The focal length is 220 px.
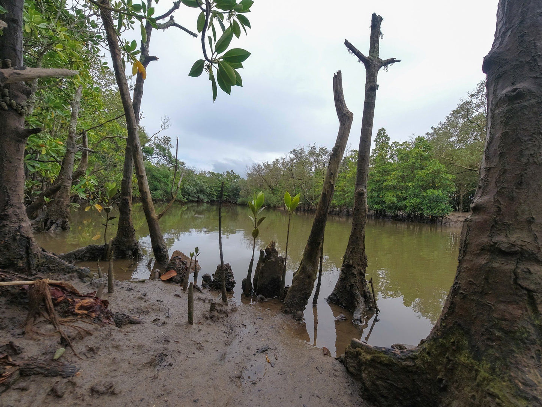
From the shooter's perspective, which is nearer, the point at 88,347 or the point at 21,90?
the point at 88,347

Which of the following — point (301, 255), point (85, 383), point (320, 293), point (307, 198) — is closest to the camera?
point (85, 383)

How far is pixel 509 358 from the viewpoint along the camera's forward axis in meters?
1.17

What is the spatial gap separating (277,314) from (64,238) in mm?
8144

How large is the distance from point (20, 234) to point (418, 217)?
89.7 ft

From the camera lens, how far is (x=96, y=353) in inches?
68.7

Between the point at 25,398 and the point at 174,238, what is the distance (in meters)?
7.78

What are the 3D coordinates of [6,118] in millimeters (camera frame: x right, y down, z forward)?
(-2395, -768, 1973)

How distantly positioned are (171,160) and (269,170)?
1508 cm

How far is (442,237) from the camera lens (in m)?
12.9

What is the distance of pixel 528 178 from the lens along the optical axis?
128cm

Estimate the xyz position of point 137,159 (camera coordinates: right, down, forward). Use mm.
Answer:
(-2938, -964, 4812)

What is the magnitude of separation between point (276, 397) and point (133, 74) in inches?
105

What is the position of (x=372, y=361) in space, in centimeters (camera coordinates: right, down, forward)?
(81, 126, 175)

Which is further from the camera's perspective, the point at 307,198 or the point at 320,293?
the point at 307,198

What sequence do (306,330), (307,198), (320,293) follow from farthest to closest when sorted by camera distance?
(307,198), (320,293), (306,330)

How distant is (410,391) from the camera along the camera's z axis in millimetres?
1531

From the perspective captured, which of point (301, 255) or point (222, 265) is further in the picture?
point (301, 255)

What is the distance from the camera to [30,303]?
1.63 meters

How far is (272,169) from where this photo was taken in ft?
118

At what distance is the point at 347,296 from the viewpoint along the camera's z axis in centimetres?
381

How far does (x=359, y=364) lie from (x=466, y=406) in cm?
78

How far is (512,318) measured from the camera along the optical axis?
1.19m
